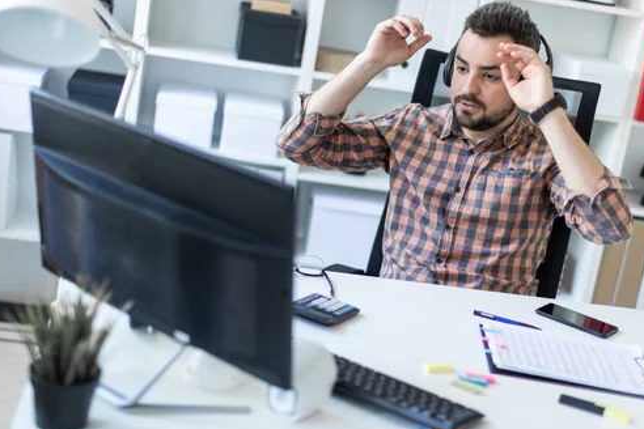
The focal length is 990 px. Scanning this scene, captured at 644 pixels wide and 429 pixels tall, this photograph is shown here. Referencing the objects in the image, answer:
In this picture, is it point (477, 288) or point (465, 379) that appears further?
point (477, 288)

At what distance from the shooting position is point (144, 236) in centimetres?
129

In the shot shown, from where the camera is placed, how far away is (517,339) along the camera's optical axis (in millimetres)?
1797

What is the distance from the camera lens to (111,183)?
131cm

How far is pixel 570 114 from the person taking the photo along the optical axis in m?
2.33

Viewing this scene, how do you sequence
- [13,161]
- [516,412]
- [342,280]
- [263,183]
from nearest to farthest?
[263,183] → [516,412] → [342,280] → [13,161]

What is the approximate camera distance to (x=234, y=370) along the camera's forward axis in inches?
55.5

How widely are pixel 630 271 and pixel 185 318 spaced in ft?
7.60

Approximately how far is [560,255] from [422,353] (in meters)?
0.77

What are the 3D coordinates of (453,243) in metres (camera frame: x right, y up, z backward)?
(0.30, -0.07, -2.25)

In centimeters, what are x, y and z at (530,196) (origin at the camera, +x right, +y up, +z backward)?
(47, 4, -222)

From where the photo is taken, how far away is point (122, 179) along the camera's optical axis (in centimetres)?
130

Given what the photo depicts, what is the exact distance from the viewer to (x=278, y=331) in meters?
1.22

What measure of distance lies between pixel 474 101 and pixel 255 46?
1.09 meters

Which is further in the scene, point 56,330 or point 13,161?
point 13,161

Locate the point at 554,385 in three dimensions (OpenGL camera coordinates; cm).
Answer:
(38, -28, -163)

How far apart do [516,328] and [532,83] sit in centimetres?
53

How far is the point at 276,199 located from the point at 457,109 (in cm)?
115

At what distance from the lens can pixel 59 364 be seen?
1.25 m

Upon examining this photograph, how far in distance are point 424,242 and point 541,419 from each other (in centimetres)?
81

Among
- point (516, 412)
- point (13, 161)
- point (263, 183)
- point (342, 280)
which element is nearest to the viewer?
point (263, 183)

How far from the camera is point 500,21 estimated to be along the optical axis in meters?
2.14

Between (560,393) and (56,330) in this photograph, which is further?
(560,393)
